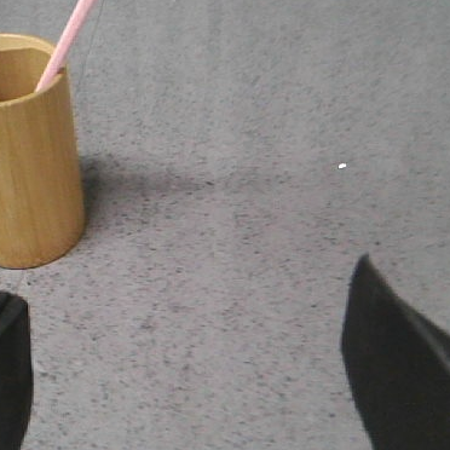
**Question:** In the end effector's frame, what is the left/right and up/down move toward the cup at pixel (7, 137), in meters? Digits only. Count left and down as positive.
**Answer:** 0.094, 0.028

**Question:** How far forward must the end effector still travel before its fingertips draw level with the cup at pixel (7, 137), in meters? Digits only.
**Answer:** 0.211

